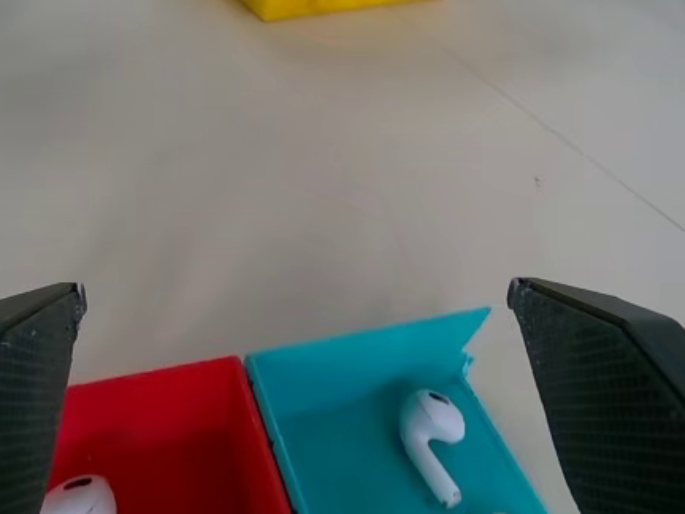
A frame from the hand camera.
How much is the distance from the spot at <427, 497> to the spot at <360, 459> (mm)? Tell me briefly. It's about 23 mm.
Depth estimate for the spot at <34, 397>, please. Give it in mm. Tell me briefly. Somewhere near 76 mm.
Guess how far the spot at <516, 111> is from the lens. Give it in mm. Tell me briefly. Roughly 386 mm from the viewpoint.
Please determine whether the spot at <360, 459> is closer to the camera than the spot at <665, 478>. Write 1 for yes and 0 for no. 0
So how far away from us is the spot at <427, 343> in this picture (mm)? Tell me briefly. I'd estimate 200 mm.
camera distance: the spot at <622, 440> less than the spot at <427, 497>? Write 1 for yes and 0 for no. 1
